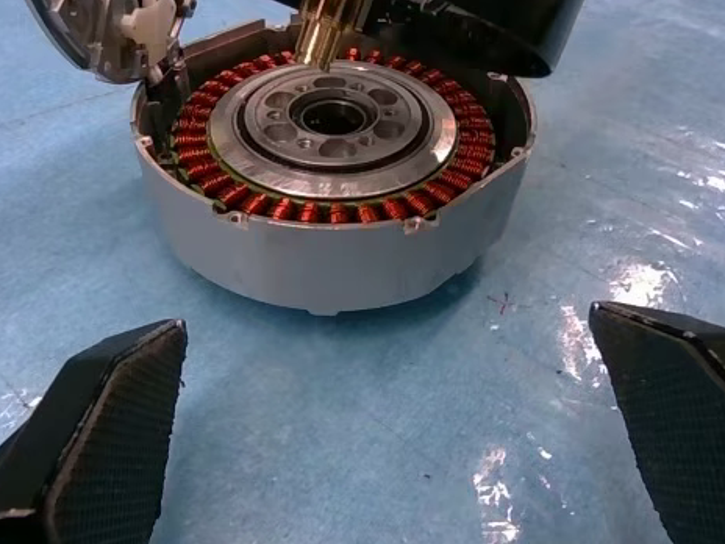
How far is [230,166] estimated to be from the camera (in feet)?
0.41

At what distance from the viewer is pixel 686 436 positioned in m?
0.08

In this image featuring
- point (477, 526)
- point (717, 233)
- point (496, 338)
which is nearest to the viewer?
point (477, 526)

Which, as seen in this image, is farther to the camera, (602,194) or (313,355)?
(602,194)

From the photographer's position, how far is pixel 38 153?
0.548 feet

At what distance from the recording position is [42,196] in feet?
0.51

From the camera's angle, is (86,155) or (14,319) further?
(86,155)

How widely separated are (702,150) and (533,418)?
118 millimetres

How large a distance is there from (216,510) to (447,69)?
0.11 metres

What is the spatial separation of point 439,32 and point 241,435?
10.3cm

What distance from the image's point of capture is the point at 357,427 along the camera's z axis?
0.383 ft

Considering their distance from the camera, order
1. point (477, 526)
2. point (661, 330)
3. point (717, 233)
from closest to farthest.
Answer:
point (661, 330) < point (477, 526) < point (717, 233)

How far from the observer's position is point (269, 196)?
0.12 m

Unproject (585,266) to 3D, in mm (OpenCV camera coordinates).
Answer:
(53, -1, 150)

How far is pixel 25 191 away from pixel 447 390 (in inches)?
4.68

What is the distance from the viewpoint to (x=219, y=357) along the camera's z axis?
0.406 feet

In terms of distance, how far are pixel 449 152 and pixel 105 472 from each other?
3.63 inches

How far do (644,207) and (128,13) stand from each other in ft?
0.45

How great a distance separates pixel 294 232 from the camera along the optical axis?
107mm

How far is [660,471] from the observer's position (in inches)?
3.44

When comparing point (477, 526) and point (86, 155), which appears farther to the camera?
point (86, 155)

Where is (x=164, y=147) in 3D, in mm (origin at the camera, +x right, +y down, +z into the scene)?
(-45, -28, 137)

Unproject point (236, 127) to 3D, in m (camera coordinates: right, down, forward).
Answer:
(-0.028, -0.032, 0.135)
